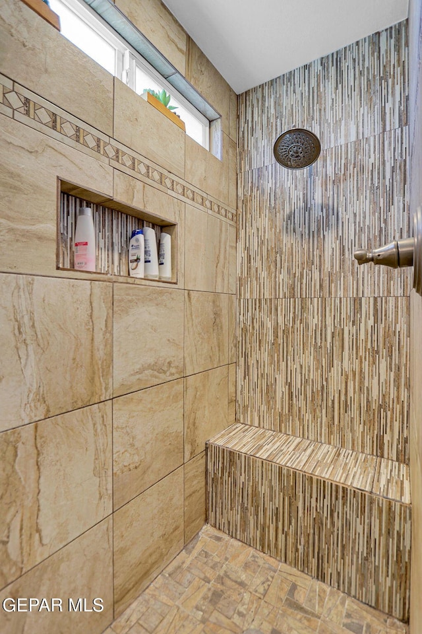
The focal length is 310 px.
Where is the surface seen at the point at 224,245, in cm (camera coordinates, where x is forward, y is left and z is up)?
(168, -7, 38)

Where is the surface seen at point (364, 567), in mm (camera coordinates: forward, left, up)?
(1163, -573, -931)

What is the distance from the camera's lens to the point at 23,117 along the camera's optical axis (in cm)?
83

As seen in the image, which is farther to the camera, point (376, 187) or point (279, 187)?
point (279, 187)

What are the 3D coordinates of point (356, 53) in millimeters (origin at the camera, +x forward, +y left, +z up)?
(1443, -671, 1217)

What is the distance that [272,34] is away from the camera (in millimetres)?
1406

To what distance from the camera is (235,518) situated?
57.8 inches

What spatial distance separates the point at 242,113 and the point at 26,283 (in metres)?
1.56

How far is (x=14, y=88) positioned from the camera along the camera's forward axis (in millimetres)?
811

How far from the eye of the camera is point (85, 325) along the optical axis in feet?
3.23

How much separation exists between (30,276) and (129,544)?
1.00 meters

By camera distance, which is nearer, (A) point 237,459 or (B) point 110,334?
(B) point 110,334

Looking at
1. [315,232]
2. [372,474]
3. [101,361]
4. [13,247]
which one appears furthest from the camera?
[315,232]

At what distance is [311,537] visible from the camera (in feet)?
4.17

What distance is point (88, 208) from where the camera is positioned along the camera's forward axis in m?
1.04

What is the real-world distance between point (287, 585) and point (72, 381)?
3.77 feet

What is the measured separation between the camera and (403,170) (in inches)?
52.5

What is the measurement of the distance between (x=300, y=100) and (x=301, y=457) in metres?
1.73

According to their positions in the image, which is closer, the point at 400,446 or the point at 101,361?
the point at 101,361

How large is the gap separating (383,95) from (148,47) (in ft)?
3.37

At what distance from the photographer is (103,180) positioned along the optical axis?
104 cm

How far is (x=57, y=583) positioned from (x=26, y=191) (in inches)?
44.0

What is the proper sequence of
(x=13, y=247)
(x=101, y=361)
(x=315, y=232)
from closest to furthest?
1. (x=13, y=247)
2. (x=101, y=361)
3. (x=315, y=232)
